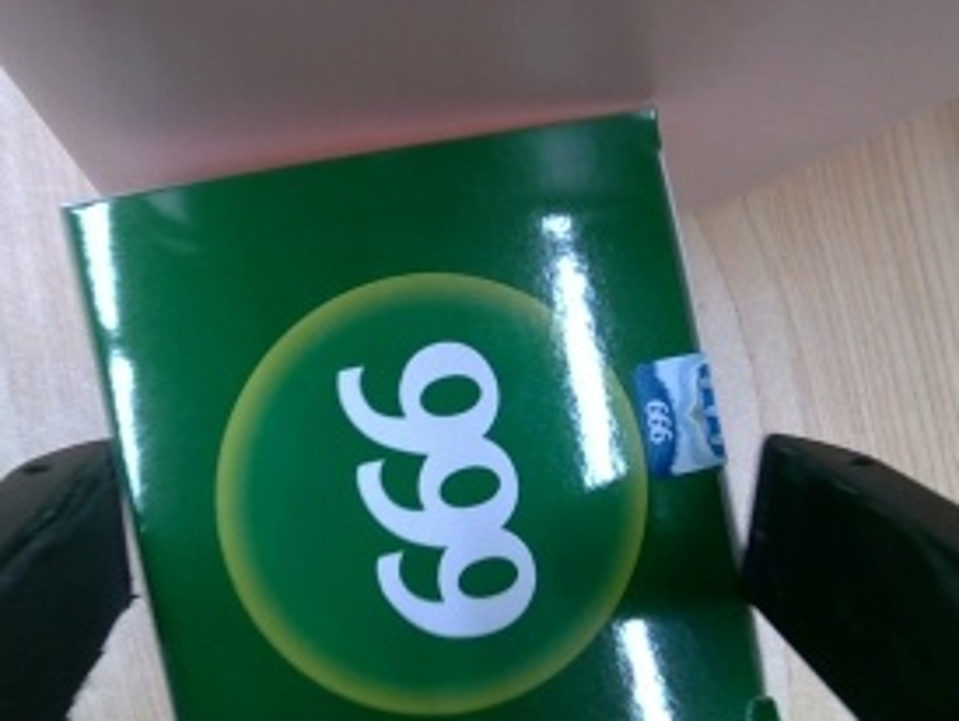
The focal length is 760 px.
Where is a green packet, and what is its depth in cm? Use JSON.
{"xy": [407, 372], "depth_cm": 8.4}
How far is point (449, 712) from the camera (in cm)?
8.5
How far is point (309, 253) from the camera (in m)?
0.083
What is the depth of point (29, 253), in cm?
16.0
